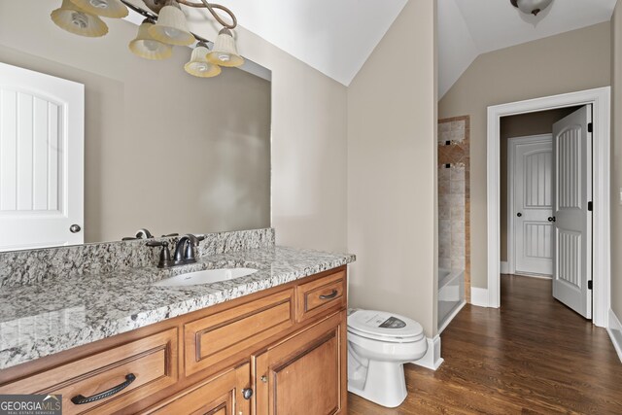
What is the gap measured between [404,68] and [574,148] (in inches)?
84.7

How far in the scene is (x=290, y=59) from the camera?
2.09 meters

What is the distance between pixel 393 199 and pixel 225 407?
1.81 meters

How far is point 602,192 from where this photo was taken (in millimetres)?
2877

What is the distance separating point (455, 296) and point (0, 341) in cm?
346

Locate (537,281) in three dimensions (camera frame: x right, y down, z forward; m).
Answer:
(3.15, 1.02, 4.55)

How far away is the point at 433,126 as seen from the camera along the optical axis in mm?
2211

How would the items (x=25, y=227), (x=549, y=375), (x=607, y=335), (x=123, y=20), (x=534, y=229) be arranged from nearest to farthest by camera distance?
(x=25, y=227)
(x=123, y=20)
(x=549, y=375)
(x=607, y=335)
(x=534, y=229)

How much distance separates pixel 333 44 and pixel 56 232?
197cm

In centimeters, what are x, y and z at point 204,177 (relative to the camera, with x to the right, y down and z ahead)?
(-52, -15, 160)

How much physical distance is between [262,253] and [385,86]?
5.26 ft

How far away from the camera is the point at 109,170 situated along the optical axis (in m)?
1.24

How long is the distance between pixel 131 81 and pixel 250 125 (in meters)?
0.66

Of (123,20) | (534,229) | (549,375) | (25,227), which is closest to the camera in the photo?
(25,227)

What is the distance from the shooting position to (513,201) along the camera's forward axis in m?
4.99

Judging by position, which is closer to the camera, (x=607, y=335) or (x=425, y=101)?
(x=425, y=101)

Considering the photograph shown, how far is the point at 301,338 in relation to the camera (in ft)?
4.05

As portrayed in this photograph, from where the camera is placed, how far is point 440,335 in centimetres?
272

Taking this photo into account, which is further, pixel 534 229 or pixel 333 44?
pixel 534 229

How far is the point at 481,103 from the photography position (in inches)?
138

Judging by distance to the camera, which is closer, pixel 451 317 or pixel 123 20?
pixel 123 20

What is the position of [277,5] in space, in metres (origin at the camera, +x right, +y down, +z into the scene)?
(-0.19, -1.12, 1.82)

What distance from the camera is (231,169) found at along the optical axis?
175cm
